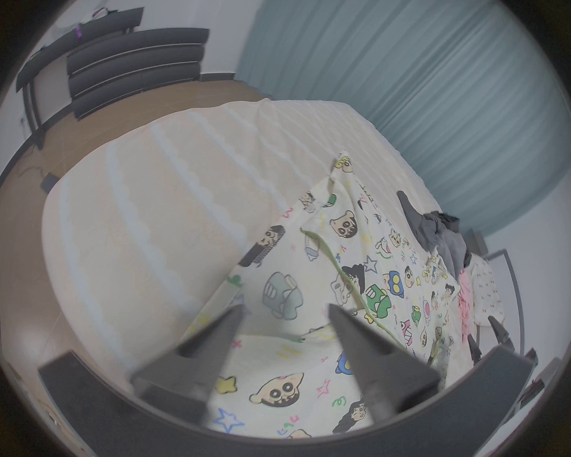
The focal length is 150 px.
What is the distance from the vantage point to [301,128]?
343 mm

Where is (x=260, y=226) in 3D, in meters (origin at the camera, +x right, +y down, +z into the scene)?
(-0.028, -0.002, 0.173)

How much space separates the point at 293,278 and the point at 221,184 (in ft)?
0.456

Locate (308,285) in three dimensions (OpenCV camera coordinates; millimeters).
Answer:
(26, 63, 164)

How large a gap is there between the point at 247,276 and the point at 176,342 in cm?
8.6

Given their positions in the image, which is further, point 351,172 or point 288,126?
point 288,126

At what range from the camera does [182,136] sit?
185mm

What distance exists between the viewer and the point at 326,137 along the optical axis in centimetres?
37.8

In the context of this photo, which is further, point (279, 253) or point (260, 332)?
point (279, 253)

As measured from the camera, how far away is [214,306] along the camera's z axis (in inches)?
4.64

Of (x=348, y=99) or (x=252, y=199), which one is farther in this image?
(x=348, y=99)

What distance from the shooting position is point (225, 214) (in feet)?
0.531

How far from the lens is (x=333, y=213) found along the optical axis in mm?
231

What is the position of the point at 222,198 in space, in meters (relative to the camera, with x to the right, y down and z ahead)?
(-0.073, -0.034, 0.169)

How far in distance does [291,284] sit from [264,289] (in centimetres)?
3.1

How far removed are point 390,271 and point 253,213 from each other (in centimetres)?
24.7

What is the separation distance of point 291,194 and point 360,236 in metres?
0.122

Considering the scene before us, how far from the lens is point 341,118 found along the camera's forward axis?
0.571 meters

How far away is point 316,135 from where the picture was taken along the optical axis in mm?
357

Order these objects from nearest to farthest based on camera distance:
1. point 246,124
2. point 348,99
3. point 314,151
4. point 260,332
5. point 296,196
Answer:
point 260,332, point 296,196, point 246,124, point 314,151, point 348,99

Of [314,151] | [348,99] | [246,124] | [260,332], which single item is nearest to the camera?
[260,332]

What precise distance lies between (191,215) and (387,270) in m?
0.302

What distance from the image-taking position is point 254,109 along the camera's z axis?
0.983 ft
